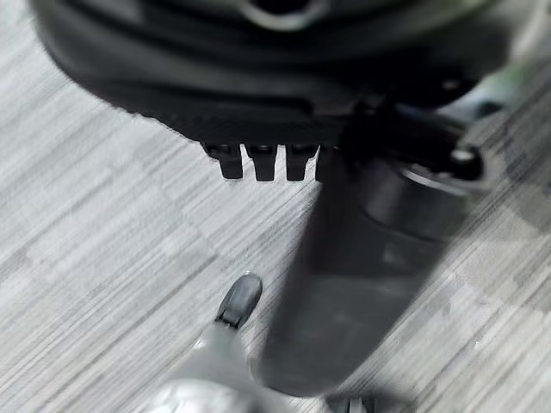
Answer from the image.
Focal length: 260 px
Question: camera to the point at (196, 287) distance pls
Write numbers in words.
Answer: Five hundred eighty millimetres

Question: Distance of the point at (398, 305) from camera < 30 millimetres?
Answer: No

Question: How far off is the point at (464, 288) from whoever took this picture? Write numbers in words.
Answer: Six hundred forty millimetres

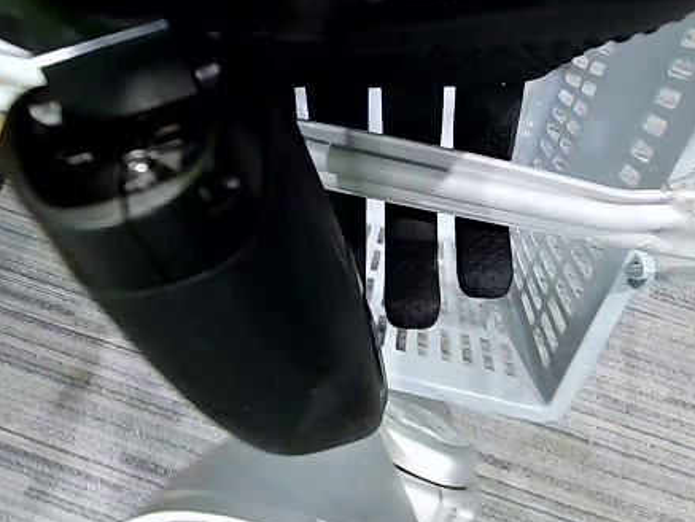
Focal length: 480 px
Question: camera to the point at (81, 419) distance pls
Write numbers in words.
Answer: Six hundred forty millimetres

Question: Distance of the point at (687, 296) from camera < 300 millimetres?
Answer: No

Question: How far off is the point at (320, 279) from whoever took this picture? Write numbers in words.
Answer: Seventy-two millimetres

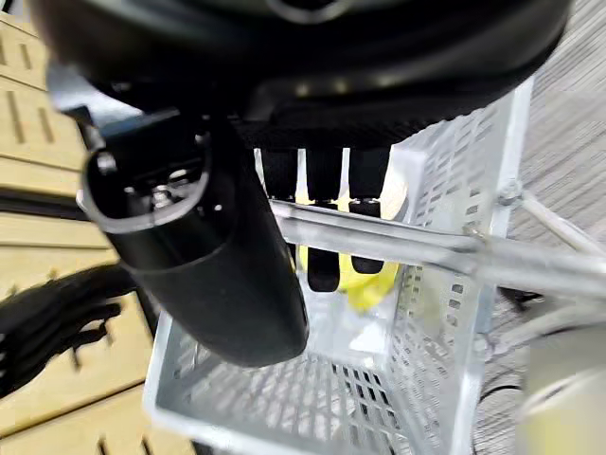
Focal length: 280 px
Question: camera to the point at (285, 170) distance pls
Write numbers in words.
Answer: One hundred twenty millimetres

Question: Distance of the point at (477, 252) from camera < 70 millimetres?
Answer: No

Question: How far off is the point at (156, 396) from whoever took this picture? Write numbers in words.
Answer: Two hundred thirty-seven millimetres

